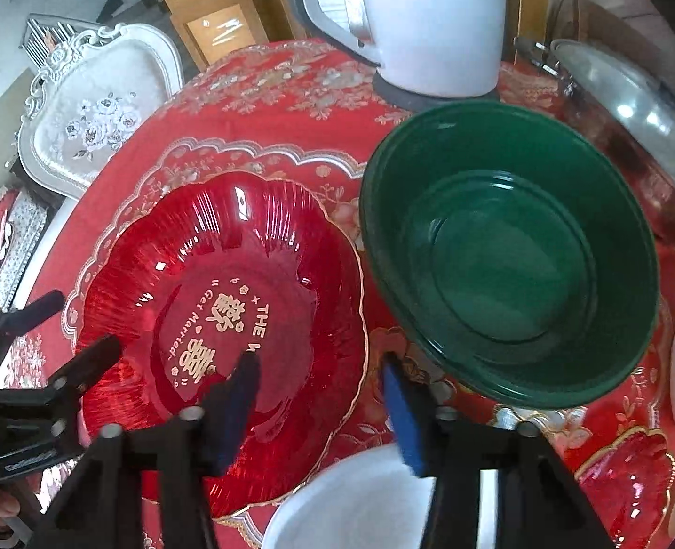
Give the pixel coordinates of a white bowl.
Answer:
(356,505)

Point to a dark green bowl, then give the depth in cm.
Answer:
(511, 255), 16.5 cm

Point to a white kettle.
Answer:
[431, 25]

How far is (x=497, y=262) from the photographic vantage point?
165mm

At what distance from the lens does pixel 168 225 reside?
18.2 cm

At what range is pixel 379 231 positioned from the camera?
119 mm

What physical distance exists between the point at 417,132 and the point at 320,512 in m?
0.202

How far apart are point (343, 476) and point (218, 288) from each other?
0.143 m

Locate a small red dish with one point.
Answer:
[624,477]

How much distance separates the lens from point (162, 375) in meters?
0.165

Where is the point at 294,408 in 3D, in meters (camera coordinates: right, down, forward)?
(-0.022, 0.072, 0.143)

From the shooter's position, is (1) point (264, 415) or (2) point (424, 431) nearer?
(2) point (424, 431)

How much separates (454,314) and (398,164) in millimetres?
89

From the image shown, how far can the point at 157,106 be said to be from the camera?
21.14 inches

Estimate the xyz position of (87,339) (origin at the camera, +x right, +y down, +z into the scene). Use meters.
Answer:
(-0.174, 0.044, 0.143)

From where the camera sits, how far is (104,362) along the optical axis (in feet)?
0.355

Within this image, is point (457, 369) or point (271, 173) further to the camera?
point (271, 173)

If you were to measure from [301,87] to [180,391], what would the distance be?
1.109ft

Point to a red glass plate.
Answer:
(229, 293)

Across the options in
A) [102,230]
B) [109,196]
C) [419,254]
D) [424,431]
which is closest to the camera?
[424,431]

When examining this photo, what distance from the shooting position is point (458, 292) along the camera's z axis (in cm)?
16.1

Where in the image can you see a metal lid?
[629,105]

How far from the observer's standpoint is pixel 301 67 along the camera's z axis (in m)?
0.328
